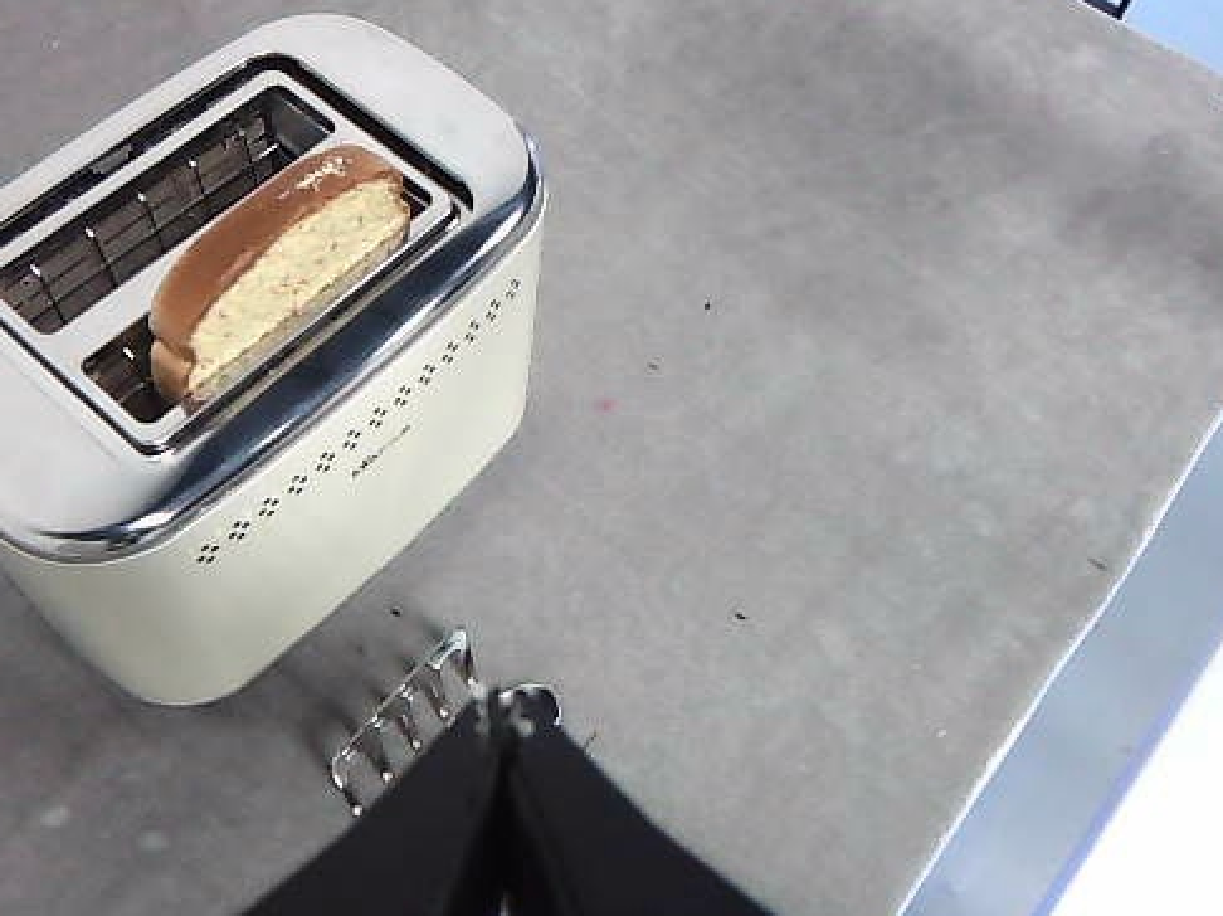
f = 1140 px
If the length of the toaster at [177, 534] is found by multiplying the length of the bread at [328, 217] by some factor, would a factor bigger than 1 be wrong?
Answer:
no
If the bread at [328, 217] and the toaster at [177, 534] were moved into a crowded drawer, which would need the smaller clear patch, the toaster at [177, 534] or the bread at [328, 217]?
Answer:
the bread
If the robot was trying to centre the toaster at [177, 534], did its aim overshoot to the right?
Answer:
yes
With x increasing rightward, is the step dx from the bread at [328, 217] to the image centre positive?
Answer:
yes
